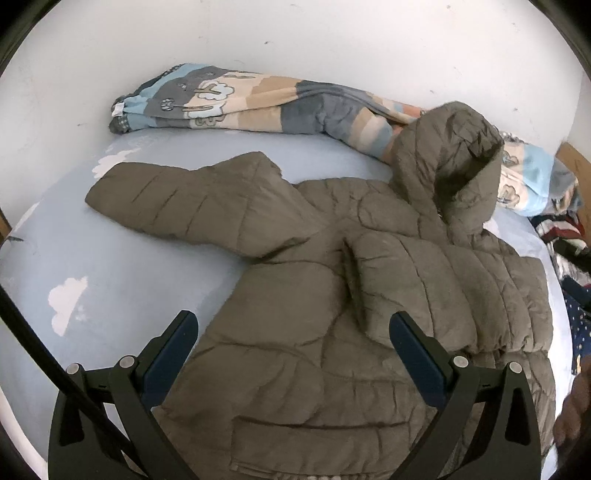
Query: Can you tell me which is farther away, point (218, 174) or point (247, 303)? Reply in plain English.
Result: The farther one is point (218, 174).
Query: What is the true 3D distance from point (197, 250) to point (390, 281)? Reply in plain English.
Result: approx 22.7 centimetres
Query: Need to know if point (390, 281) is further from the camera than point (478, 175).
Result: No.
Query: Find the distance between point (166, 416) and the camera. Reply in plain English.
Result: Its depth is about 12.6 centimetres.
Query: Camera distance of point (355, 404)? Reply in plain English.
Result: Maybe 14.6 centimetres.
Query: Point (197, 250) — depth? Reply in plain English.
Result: About 27.3 centimetres from the camera.
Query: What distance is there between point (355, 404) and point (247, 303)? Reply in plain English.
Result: That's roughly 12.9 centimetres.
